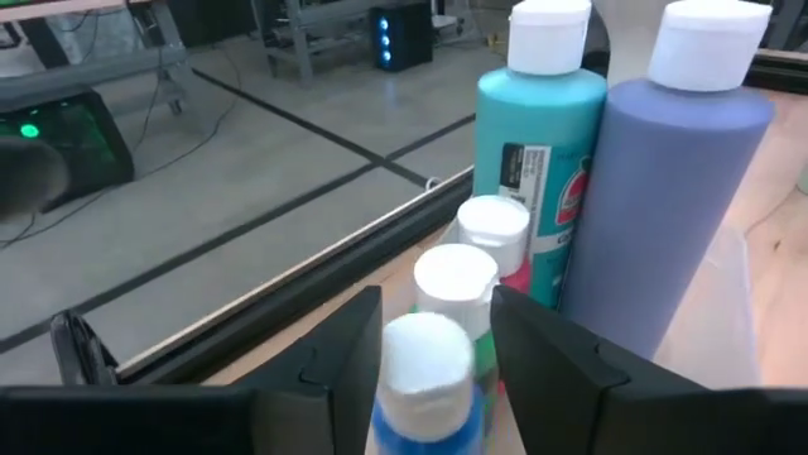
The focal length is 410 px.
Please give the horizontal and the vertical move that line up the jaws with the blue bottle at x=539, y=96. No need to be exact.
The gripper is lined up with the blue bottle at x=539, y=96 once it moves 38 mm right and 51 mm up.
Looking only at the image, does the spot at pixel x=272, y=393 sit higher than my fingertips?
No.
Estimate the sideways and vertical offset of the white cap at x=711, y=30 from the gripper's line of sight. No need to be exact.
Relative to where the gripper currently aims, the white cap at x=711, y=30 lies 80 mm right and 70 mm up.
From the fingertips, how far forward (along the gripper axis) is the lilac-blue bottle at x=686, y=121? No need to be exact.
The gripper's remaining advance to be level with the lilac-blue bottle at x=686, y=121 is 35 mm.
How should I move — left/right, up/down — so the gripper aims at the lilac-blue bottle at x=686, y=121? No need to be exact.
Aligning the claw with the lilac-blue bottle at x=686, y=121 in the end effector's frame takes 77 mm right and 44 mm up.
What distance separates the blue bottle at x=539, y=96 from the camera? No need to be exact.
The estimated depth of the blue bottle at x=539, y=96 from the camera is 146 mm.
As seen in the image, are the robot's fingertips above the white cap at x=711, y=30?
No.
